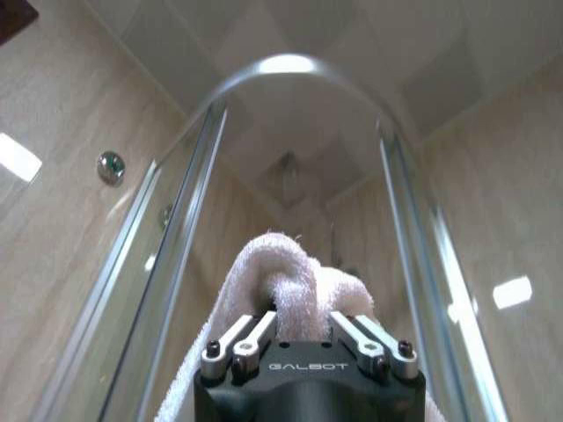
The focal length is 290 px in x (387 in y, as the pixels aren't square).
If I'm looking through this camera, how far away is the surface at 527,80? Measure in feet. Just the number.
=> 4.0
What's the z-distance of the surface at 287,156 from the camera? Measure in feet. Just the number.
=> 4.0
In three-dimensional space, how far apart are the surface at 466,163 and the surface at 527,80? Measure in feet. Just the number.
=> 1.2
How much farther than the surface at 421,252 is the surface at 88,131 from the camera? Measure in feet. Just the number.
=> 1.1
The surface at 220,256 is how far from the camera? Measure in feet. Just the number.
=> 4.4
Work out how far the surface at 466,163 is from the camera's viewpoint. Measure in feet. Just the number.
=> 4.0
So how far away from us is the surface at 398,62 in this picture? Measure in feet. Just the number.
=> 4.1
